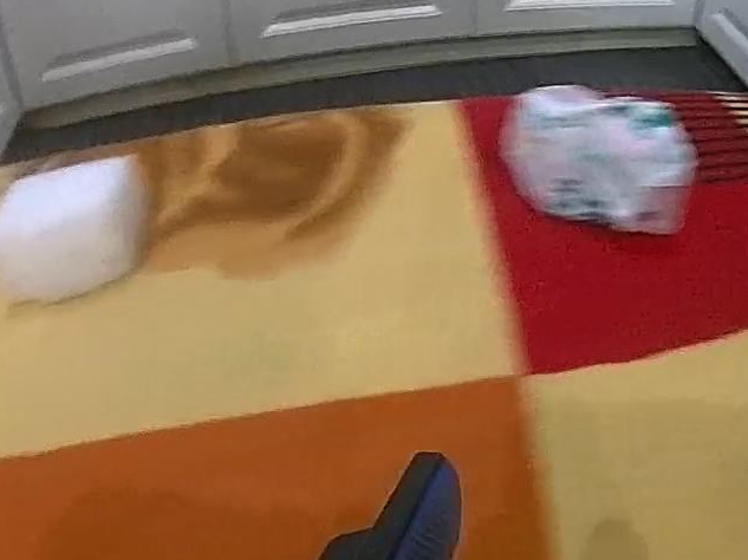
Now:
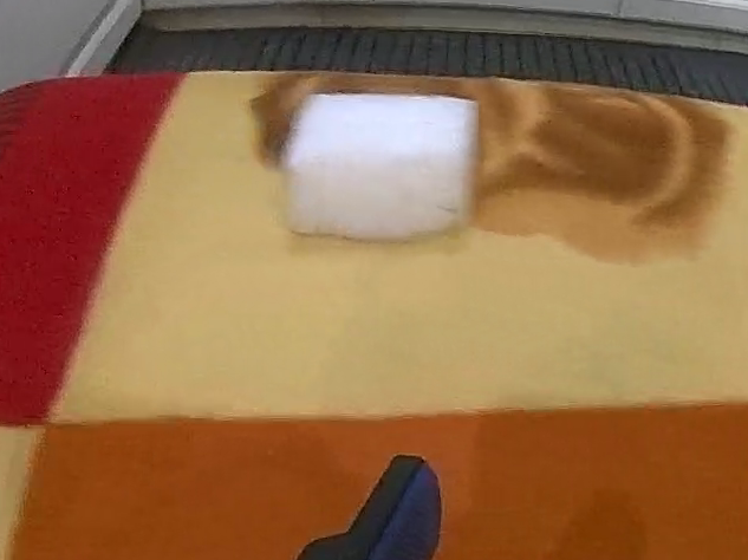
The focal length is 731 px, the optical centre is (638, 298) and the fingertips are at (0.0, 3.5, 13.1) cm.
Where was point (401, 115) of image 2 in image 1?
[66, 184]
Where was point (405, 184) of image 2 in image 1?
[72, 246]
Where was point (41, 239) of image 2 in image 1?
out of view
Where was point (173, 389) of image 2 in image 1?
out of view
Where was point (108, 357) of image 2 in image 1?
out of view
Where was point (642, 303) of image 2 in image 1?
[272, 315]
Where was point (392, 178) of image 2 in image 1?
[61, 242]
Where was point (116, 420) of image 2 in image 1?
out of view
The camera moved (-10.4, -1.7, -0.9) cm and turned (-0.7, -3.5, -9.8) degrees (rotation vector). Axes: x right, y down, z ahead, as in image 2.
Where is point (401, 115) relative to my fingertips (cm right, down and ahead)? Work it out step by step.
Match in image 1: (66, 184)
Lens distortion: too large to triangulate
Depth by eye: about 21.7 cm
Right of the camera: about -7.5 cm
Down from the camera: about -5.8 cm
From the fingertips = (right, down, depth) - fingertips = (-7.5, -5.8, 21.7) - (0.0, 3.5, 13.1) = (-7.5, -9.3, 8.6) cm
Between the fingers? no
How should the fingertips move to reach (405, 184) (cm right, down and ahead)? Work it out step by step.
Match in image 1: (72, 246)
Lens distortion: too large to triangulate
Depth by eye: about 21.1 cm
Right of the camera: about -7.0 cm
Down from the camera: about -3.4 cm
From the fingertips = (right, down, depth) - fingertips = (-7.0, -3.4, 21.1) - (0.0, 3.5, 13.1) = (-7.0, -6.9, 8.0) cm
Between the fingers? no
